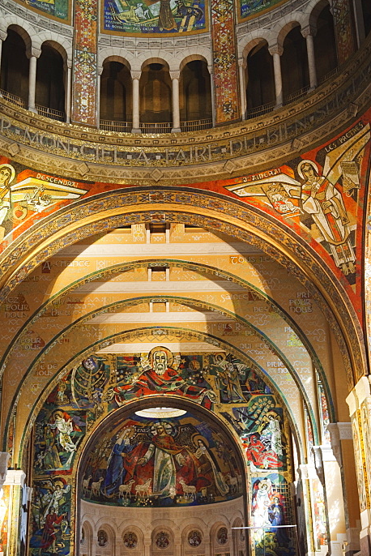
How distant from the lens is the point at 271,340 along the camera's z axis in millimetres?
24766

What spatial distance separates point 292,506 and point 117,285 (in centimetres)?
1000

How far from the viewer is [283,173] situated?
1863 centimetres

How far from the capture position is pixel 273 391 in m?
26.5

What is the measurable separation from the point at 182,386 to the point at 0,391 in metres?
7.28

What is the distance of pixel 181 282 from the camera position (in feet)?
82.5

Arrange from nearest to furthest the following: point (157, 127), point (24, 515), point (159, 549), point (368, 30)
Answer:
1. point (368, 30)
2. point (157, 127)
3. point (24, 515)
4. point (159, 549)

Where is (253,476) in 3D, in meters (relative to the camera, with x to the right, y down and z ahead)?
(2.34, 6.76, 28.82)

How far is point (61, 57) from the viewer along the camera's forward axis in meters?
20.1

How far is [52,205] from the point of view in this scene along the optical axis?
19.1 metres

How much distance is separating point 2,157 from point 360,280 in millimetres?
8160

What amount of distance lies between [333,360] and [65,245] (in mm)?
7716

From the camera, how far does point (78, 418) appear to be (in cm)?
2898

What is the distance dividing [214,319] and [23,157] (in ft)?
33.9

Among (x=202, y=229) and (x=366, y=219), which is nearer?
(x=366, y=219)

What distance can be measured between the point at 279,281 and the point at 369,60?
855 cm

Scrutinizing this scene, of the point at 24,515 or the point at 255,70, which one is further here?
the point at 24,515

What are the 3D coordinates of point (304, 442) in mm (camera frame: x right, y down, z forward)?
(3628, 5008, 25769)

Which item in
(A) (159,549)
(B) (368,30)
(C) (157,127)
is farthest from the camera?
(A) (159,549)

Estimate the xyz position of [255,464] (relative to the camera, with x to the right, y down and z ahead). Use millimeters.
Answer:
(2405, 6377, 28962)

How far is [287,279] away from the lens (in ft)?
76.6

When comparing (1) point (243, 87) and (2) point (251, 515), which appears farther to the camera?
(2) point (251, 515)

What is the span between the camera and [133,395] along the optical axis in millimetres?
29276
